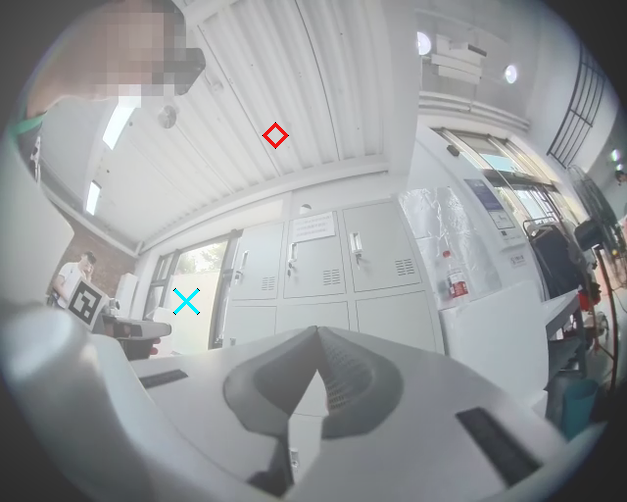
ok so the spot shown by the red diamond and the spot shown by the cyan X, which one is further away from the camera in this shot the spot shown by the cyan X
